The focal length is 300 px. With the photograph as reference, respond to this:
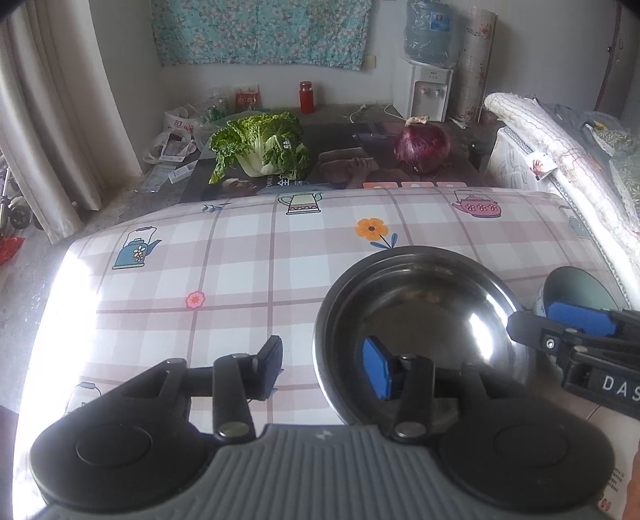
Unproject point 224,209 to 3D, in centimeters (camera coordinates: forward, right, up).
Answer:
(36.7, -12.7, 8.3)

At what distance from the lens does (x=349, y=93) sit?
163.9 centimetres

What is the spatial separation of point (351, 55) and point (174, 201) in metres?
1.29

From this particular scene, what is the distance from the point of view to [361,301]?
229 mm

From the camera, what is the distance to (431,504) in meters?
0.04

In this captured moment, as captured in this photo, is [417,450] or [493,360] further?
[493,360]

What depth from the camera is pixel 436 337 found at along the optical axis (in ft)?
0.76

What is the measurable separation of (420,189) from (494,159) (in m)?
0.43

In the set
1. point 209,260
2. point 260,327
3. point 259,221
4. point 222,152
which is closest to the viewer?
point 260,327

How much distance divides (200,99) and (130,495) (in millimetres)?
2025

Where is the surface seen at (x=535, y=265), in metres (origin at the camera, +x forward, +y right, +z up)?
(0.287, 0.252, 0.009)

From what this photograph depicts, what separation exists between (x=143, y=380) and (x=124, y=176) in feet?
5.48

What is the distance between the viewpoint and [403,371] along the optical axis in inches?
3.86

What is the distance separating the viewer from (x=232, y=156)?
43.0 centimetres

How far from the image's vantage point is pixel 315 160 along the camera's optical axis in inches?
20.09

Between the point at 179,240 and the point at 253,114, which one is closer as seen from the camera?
the point at 179,240

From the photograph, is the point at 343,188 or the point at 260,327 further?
the point at 343,188

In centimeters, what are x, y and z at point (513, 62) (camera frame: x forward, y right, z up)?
(129.3, 126.2, 139.2)

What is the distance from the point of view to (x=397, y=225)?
1.078 ft

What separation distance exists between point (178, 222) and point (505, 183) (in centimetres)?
69.3

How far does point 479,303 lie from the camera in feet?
0.74

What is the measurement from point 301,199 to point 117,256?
252 mm

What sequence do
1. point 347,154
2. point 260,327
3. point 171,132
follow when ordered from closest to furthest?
1. point 260,327
2. point 347,154
3. point 171,132
